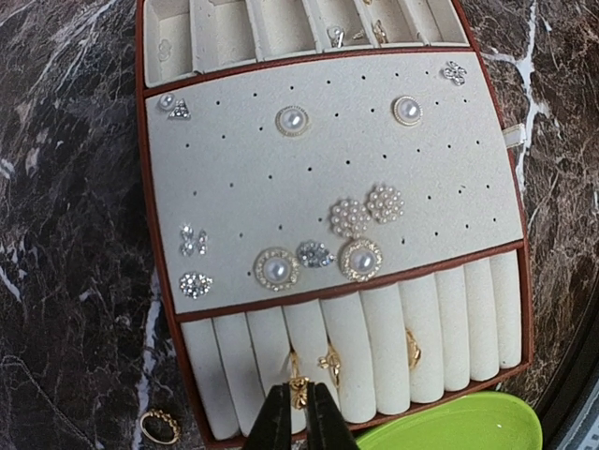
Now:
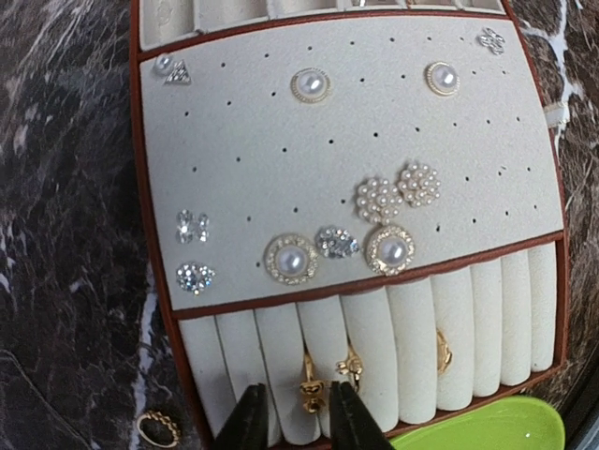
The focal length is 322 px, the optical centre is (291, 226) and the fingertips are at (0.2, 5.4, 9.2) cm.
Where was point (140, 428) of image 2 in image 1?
[143, 426]
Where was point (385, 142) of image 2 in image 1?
[356, 168]
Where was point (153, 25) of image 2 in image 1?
[155, 63]
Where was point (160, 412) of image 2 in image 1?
[162, 410]
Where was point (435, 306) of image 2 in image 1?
[403, 308]
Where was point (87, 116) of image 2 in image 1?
[96, 142]
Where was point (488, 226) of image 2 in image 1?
[449, 238]
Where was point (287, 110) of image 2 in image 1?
[272, 142]
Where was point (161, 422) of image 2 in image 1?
[162, 419]
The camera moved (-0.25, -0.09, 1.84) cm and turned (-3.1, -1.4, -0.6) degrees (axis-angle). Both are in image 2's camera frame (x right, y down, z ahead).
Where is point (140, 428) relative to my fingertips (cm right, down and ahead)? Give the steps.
In image 1: (143, 426)
Lens distortion: significant, but it mostly cancels in the depth
Corrected for the turn = (143, 426) rotated by (3.1, 1.4, 0.6) degrees = (155, 399)
Parallax in y = 399 - 428 = -29 px
Pixels from centre = 399 - 226 = 173 px
Depth = (focal length * move down - pixels from centre * move ahead) / parallax = (322 * (-0.09) - 173 * 1.84) / (-29) = (-28.98 - 318.32) / (-29) = -347.3 / (-29) = 12.0 cm
Right of the camera: about -7.1 cm
Down from the camera: about 9.6 cm
Offset = (right, down, depth) - fingertips = (-7.1, 9.6, 12.0) - (0.2, 5.4, 9.2) = (-7.3, 4.2, 2.8) cm
Between the fingers? no
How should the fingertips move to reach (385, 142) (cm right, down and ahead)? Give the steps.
In image 1: (356, 168)
Lens distortion: too large to triangulate
Estimated depth: about 9.5 cm
Right of the camera: about 2.9 cm
Down from the camera: about -2.6 cm
Offset = (right, down, depth) - fingertips = (2.9, -2.6, 9.5) - (0.2, 5.4, 9.2) = (2.7, -8.0, 0.3) cm
Between the fingers? no
